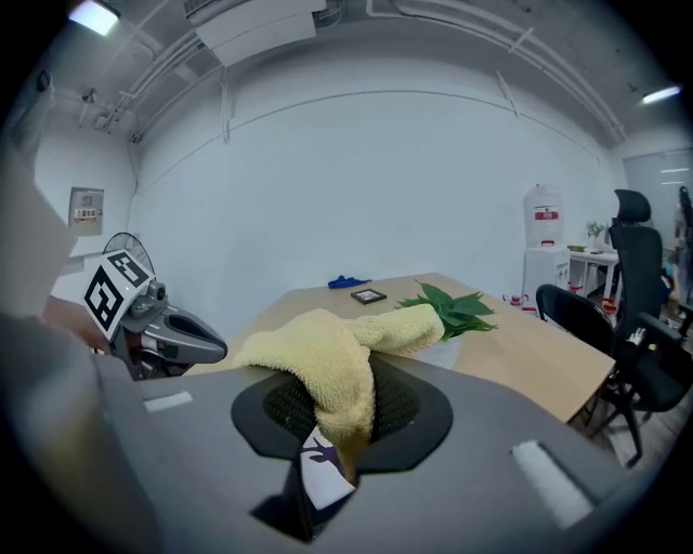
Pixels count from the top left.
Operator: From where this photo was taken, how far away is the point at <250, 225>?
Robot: The camera is 103.6 centimeters from the point at <250, 225>.
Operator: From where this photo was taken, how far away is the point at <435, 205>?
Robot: The camera is 93.9 centimeters from the point at <435, 205>.
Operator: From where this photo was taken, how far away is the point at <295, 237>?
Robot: The camera is 103.4 centimeters from the point at <295, 237>.
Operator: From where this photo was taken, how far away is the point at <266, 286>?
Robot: The camera is 110.9 centimeters from the point at <266, 286>.
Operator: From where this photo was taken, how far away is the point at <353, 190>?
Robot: The camera is 95.9 centimeters from the point at <353, 190>.
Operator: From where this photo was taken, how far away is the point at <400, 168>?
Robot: The camera is 91.2 centimeters from the point at <400, 168>.
